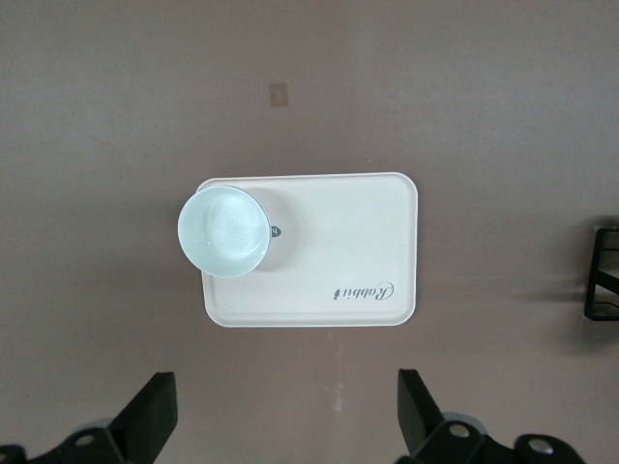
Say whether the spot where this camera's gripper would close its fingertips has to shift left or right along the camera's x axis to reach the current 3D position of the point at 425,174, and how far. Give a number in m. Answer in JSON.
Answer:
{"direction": "right", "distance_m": 0.163}

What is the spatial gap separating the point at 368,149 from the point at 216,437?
0.523 metres

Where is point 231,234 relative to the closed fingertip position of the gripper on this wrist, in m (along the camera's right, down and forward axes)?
(-0.103, -0.065, 0.360)

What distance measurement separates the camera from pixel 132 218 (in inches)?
21.44

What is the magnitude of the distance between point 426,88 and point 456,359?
39.2 cm

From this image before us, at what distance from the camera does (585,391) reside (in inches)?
22.16

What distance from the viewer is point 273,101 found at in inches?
19.57

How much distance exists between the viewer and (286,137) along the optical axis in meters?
0.506

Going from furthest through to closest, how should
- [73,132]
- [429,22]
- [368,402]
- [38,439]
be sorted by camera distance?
[38,439], [368,402], [73,132], [429,22]

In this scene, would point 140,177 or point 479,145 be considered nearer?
point 479,145

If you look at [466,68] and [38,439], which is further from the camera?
[38,439]

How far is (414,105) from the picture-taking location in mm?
488

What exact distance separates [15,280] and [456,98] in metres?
0.700

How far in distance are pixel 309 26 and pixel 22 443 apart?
2.677 ft

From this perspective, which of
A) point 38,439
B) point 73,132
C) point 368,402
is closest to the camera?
point 73,132

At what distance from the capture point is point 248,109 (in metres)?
0.501

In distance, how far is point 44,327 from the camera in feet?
1.946

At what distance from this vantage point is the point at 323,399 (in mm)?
592

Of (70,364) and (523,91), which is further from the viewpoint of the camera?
(70,364)

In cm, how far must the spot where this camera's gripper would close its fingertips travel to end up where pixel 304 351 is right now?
42.7

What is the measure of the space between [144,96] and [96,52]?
0.272 feet

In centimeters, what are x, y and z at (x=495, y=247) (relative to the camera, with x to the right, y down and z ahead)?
(25.7, 1.6, 52.4)

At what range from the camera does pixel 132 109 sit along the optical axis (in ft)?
1.672

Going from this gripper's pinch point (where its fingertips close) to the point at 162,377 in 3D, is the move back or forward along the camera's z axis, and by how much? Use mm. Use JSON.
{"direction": "back", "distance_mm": 22}

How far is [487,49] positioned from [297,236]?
344 millimetres

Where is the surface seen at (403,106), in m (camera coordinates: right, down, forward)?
(0.119, -0.169, 0.489)

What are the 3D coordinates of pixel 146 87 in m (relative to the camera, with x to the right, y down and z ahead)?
(-0.224, -0.201, 0.502)
